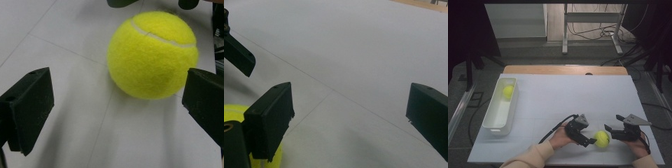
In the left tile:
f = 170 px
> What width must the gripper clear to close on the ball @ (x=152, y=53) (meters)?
Around 0.06 m.
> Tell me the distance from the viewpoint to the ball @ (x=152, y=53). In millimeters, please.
Around 102 mm.
